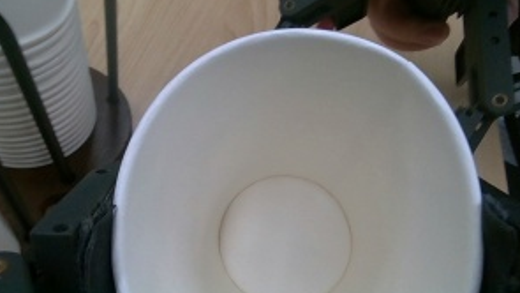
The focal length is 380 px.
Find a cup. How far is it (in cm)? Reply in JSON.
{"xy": [295, 223], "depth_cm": 11.9}
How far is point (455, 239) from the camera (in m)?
0.08
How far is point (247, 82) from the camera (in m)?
0.09
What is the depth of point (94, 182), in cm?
8.0
